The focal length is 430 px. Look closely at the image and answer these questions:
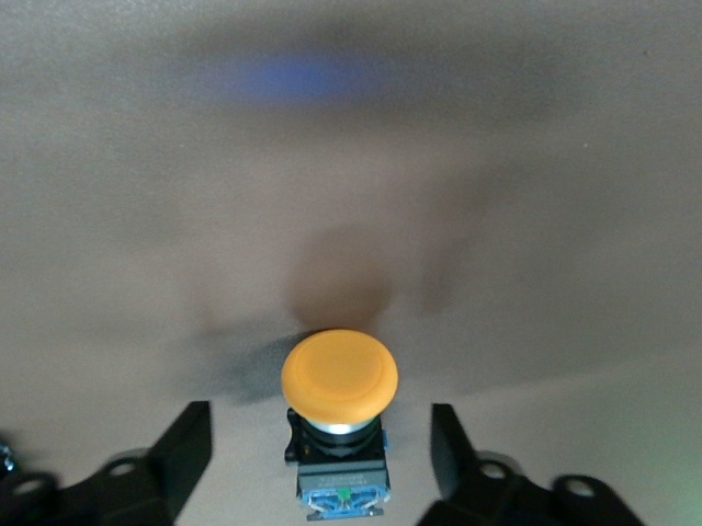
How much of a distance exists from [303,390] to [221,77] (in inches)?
3.65

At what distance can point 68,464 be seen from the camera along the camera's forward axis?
0.186 metres

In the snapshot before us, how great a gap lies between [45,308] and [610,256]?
7.75 inches

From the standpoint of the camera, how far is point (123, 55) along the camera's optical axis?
4.20 inches

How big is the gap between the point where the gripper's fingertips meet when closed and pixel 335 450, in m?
0.020

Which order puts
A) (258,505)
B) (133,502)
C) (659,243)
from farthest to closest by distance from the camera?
(258,505) > (659,243) > (133,502)

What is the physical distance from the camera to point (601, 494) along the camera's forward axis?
0.097 meters

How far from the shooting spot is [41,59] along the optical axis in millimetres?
106

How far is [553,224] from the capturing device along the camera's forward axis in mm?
140

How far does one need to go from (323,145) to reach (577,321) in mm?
118

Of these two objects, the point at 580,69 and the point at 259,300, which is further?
the point at 259,300

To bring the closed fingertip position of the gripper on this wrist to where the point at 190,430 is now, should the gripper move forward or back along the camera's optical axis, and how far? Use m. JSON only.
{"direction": "back", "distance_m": 0.031}

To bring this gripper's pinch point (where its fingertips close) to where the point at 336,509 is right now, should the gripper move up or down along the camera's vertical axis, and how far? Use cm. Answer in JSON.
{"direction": "down", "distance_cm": 3.4}

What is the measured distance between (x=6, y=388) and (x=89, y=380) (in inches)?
1.23

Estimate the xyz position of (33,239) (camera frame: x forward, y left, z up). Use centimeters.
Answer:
(13.1, 10.0, 0.8)

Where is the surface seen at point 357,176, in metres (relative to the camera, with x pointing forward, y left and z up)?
(0.128, -0.001, 0.026)

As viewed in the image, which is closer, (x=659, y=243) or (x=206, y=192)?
(x=206, y=192)

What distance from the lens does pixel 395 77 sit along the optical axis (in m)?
0.114

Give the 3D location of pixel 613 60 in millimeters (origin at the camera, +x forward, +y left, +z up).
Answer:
(115, -71, 56)

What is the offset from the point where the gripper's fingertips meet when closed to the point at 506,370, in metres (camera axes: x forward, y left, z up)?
(0.010, -0.074, 0.016)

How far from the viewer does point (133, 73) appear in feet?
0.358

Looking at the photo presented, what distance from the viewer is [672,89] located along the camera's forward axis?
12.0cm

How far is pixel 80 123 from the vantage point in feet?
0.375

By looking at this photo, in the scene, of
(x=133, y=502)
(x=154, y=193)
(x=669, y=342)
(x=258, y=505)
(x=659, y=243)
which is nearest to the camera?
(x=133, y=502)

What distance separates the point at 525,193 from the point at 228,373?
12.5cm

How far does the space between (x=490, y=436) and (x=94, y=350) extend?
170 mm

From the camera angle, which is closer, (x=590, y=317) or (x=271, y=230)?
(x=271, y=230)
